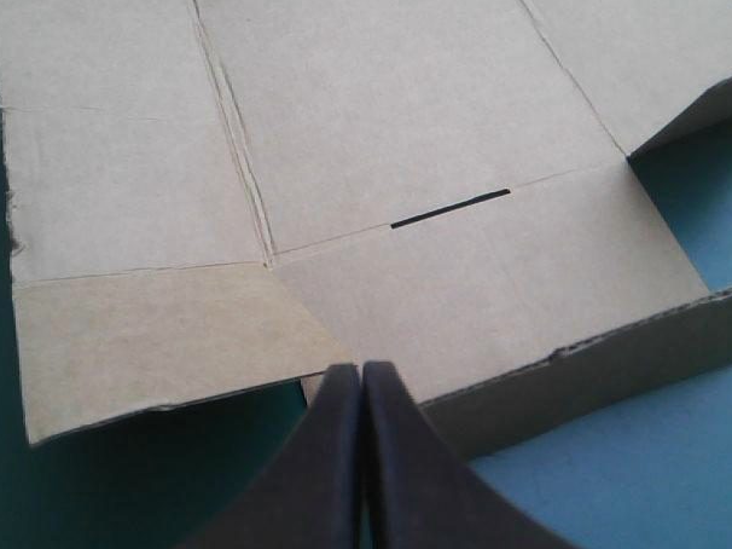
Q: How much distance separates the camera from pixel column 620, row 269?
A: It's about 28 centimeters away.
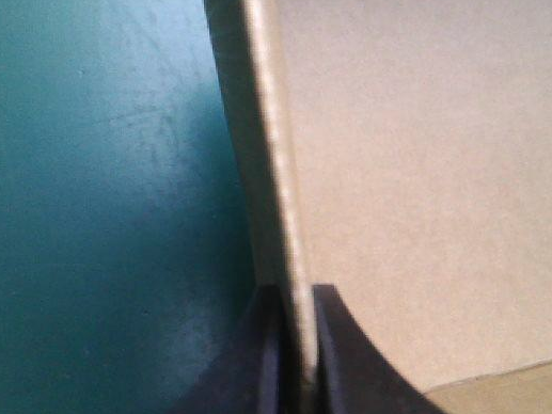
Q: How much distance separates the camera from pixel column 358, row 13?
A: It's about 18 centimeters away.
